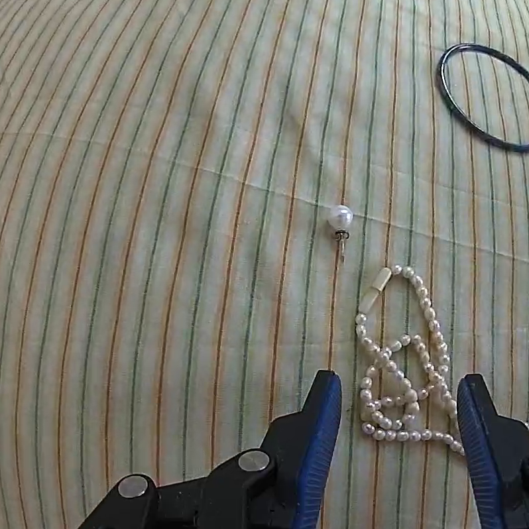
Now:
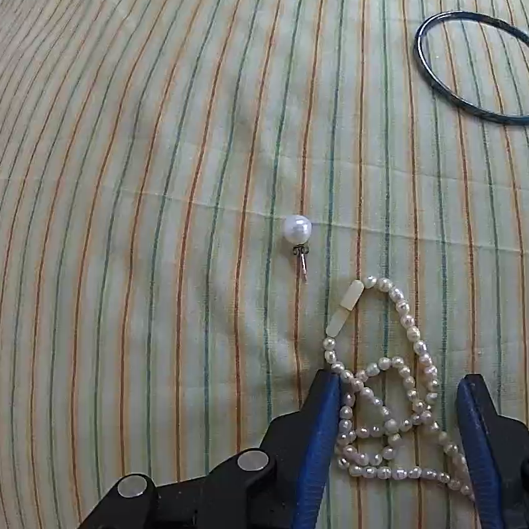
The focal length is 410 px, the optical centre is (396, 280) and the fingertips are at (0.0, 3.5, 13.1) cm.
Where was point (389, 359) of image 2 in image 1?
[409, 336]
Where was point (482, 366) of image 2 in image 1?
[480, 348]
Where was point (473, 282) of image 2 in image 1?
[475, 278]
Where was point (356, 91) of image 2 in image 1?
[389, 104]
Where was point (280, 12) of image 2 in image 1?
[325, 20]
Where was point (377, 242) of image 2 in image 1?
[403, 237]
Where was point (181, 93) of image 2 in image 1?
[236, 80]
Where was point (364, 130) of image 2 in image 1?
[395, 141]
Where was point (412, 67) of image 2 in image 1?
[435, 90]
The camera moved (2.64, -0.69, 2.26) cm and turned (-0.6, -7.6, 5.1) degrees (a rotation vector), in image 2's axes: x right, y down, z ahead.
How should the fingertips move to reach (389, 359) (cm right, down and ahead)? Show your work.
Same point in image 1: (409, 336)
Lens distortion: small
Corrected for the turn = (409, 336) rotated by (0.6, 7.6, -5.1) degrees = (469, 329)
Parallax in x = 469 - 389 = 80 px
Pixels from centre = 469 - 396 = 73 px
Depth = (focal length * move right - pixels from centre * move ahead) / parallax = (410 * 2.64 - 73 * 2.26) / 80 = (1082.4 - 164.98) / 80 = 917.42 / 80 = 11.5 cm
Right of the camera = (x - centre x) * depth / focal length = (389 - 396) * 11.5 / 410 = -0.2 cm
Down from the camera = (y - centre y) * depth / focal length = (359 - 280) * 11.5 / 410 = 2.2 cm
From the fingertips = (right, down, depth) - fingertips = (-0.2, 2.2, 11.5) - (0.0, 3.5, 13.1) = (-0.2, -1.3, -1.6) cm
If I closed now, would that point be between the fingertips? maybe
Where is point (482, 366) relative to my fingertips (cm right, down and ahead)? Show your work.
Same point in image 1: (480, 348)
Lens distortion: small
Corrected for the turn = (480, 348) rotated by (0.6, 7.6, -5.1) degrees = (544, 336)
Parallax in x = 544 - 482 = 62 px
Pixels from centre = 544 - 396 = 148 px
Depth = (focal length * move right - pixels from centre * move ahead) / parallax = (410 * 2.64 - 148 * 2.26) / 62 = (1082.4 - 334.48) / 62 = 747.92 / 62 = 12.1 cm
Right of the camera = (x - centre x) * depth / focal length = (482 - 396) * 12.1 / 410 = 2.5 cm
Down from the camera = (y - centre y) * depth / focal length = (366 - 280) * 12.1 / 410 = 2.5 cm
From the fingertips = (right, down, depth) - fingertips = (2.5, 2.5, 12.1) - (0.0, 3.5, 13.1) = (2.5, -1.0, -1.0) cm
If I closed now, would that point be between the fingertips? maybe
